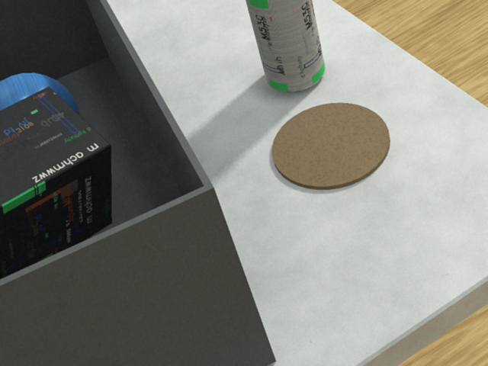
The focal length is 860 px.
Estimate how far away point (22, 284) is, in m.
0.439
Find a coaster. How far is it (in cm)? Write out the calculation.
Location: (331, 146)
Edges: (272, 156), (388, 136)
Span in the image = √((388 - 272)² + (156 - 136)²) = 118 px
Real span ≈ 9.4 cm
Depth = focal length × real span / span in the image = 860 × 9.4 / 118 = 68.5 cm
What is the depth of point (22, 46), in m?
0.800
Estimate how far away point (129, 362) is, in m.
0.511
